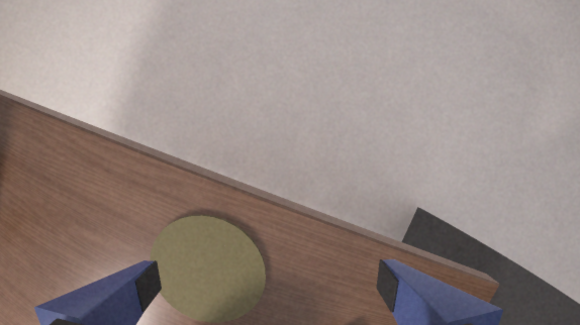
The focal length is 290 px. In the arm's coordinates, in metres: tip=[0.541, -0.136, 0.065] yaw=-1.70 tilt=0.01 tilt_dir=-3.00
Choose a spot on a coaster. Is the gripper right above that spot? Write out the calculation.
Coaster: pixel (208, 267)
Going straight down, the gripper lands at: (272, 218)
Gap right in the image ~ -0.050 m
Gap up in the image ~ -0.039 m
Image right, in the arm's axes = (cos(yaw), sin(yaw)) = (cos(-1.70), sin(-1.70)) = (-0.129, -0.992)
Image up, in the arm's axes = (-sin(yaw), cos(yaw)) = (0.992, -0.129)
Move = gap right * image right + gap up * image up = -0.050 * (-0.129, -0.992) + (-0.039) * (0.992, -0.129) = (-0.032, 0.055) m
Target = tip + move = (0.541, -0.136) + (-0.032, 0.055) = (0.509, -0.081) m
Distance to move = sqrt((-0.032)**2 + 0.055**2) = 0.064 m
Lined up (within 0.02 m)? 0.064 >= 0.02, so no
